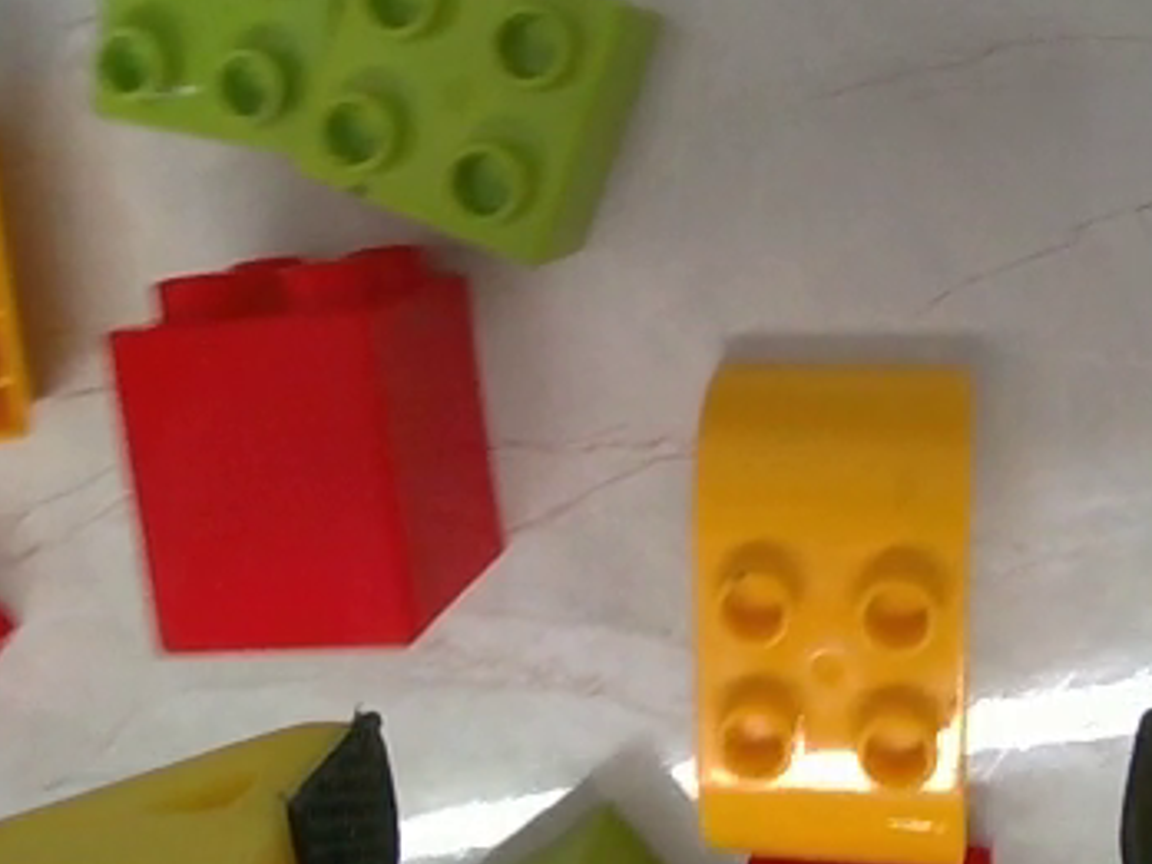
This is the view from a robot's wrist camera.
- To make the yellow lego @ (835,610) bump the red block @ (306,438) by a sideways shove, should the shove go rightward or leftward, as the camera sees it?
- leftward
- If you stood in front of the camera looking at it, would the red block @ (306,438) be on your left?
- no
